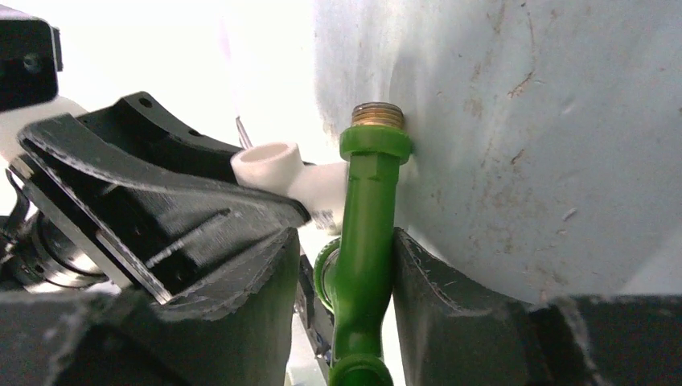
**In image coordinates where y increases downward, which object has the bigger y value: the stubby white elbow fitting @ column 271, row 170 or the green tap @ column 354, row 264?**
the green tap

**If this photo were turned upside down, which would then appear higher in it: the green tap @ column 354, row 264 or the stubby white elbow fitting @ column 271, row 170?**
the green tap

